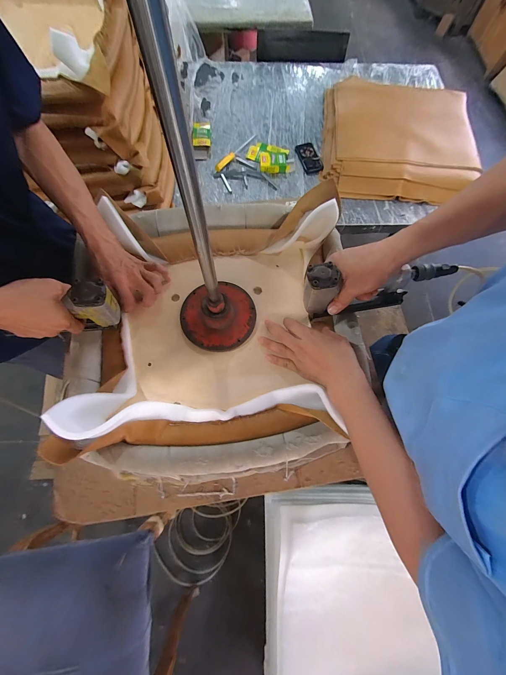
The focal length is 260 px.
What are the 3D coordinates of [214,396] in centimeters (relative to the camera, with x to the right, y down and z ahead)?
(-6.9, 10.5, 45.9)

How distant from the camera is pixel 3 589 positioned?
2.074ft

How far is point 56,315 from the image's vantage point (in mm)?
376

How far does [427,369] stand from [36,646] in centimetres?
102.8

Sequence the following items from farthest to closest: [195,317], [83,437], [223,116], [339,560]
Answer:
[223,116] > [339,560] > [195,317] > [83,437]

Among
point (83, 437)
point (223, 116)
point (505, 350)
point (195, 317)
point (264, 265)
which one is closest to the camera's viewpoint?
point (505, 350)

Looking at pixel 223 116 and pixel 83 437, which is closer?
pixel 83 437

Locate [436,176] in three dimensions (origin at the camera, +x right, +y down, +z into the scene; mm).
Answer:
(740, -651, 1044)

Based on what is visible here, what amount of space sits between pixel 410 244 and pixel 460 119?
1317 mm

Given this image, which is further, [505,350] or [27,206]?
[27,206]

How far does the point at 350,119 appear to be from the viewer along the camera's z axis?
112.2 centimetres

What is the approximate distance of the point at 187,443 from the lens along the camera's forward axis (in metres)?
0.437

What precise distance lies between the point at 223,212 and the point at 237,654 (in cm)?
193.2

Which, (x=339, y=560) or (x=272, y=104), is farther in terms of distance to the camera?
(x=272, y=104)

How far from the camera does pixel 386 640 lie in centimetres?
80.3

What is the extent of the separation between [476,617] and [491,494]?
0.086 m

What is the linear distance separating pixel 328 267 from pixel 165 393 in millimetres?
350

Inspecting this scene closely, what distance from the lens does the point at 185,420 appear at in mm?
443

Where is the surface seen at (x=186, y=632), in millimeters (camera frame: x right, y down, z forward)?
(-298, 1330, 1166)

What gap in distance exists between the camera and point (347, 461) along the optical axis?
0.482 m

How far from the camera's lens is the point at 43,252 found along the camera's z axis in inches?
19.94

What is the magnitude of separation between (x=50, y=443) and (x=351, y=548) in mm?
1008

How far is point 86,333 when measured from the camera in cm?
47.6
